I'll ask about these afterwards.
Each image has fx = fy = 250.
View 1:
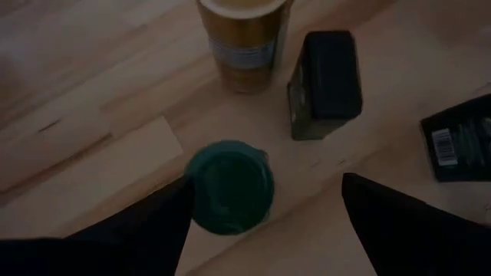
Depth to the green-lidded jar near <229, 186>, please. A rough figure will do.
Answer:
12 cm
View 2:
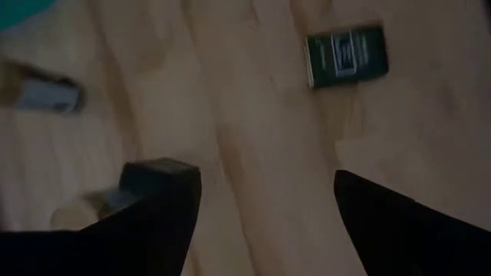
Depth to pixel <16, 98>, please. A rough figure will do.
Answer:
28 cm
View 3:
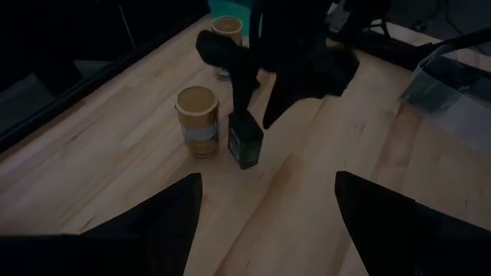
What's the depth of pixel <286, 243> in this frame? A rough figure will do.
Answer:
35 cm
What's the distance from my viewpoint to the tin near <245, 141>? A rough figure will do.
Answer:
35 cm
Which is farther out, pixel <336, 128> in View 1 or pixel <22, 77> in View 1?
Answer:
pixel <22, 77> in View 1
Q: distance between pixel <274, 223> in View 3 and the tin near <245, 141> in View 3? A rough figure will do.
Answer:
13 cm
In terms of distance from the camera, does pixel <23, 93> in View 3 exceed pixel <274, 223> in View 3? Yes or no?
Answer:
yes
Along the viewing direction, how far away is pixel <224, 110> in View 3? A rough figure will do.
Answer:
48 cm
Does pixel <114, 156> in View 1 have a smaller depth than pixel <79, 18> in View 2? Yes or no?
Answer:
yes
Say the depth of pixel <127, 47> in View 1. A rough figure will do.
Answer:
25 cm
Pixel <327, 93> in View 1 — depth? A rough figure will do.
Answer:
15 cm
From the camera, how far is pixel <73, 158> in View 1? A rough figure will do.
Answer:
23 cm
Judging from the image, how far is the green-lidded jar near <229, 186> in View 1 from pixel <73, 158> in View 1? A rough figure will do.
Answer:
20 cm
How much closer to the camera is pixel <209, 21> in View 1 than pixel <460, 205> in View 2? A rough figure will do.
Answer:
13 cm
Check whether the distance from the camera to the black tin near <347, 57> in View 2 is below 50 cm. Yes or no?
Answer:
yes
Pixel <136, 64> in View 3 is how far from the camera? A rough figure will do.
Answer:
54 cm
